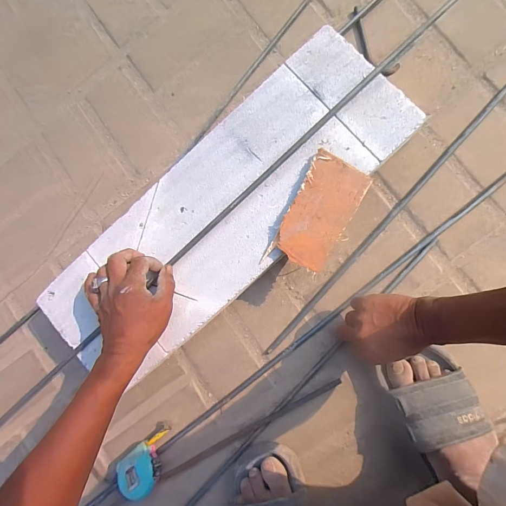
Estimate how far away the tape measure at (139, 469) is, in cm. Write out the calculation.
Edge pixels: (159, 430), (142, 499)
True size ≈ 11.1 cm
Apparent size = √((159 − 142)² + (499 − 430)²) = 71 px
Focal length ≈ 310 px
Depth = focal length × true size / apparent size = 310 × 11.1 / 71 = 48.5 cm
